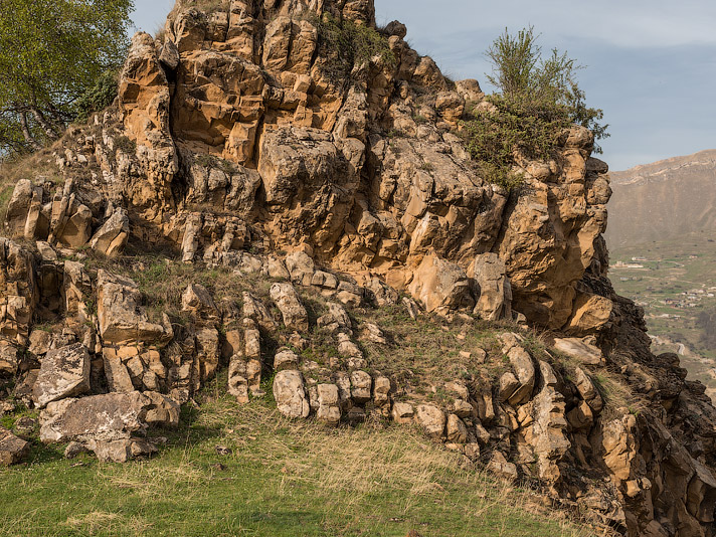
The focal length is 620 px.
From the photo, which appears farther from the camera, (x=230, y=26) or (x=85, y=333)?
(x=230, y=26)

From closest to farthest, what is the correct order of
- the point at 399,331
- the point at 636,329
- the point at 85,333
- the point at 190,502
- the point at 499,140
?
the point at 190,502
the point at 85,333
the point at 399,331
the point at 499,140
the point at 636,329

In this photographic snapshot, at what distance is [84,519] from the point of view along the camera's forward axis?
33.9ft

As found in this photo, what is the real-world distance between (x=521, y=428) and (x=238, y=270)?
32.6ft

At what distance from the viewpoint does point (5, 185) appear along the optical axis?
2020 cm

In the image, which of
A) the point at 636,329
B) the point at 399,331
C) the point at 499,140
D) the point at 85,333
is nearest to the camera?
the point at 85,333

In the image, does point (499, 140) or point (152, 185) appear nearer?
point (152, 185)

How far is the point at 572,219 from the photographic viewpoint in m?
25.6

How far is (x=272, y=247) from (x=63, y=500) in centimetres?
1213

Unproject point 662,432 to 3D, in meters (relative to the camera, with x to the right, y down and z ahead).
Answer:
(10.61, 5.72, 22.79)

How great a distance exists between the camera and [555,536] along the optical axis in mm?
12806

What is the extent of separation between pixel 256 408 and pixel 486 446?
6.20 metres

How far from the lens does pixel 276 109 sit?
23163 millimetres

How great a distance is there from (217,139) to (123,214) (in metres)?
5.11

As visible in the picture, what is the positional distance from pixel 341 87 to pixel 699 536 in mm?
20394

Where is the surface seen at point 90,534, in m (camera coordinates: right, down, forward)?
(-4.33, 4.29, 9.90)

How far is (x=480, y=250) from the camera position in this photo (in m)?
23.7

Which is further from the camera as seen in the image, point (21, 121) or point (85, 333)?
point (21, 121)

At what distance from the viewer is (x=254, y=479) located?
43.3 ft

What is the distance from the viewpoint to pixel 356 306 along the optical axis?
20750mm

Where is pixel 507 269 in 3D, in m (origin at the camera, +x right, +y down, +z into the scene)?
(5.73, -0.01, 24.43)

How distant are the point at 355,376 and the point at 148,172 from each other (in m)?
9.84

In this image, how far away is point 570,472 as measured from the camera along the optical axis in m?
17.9
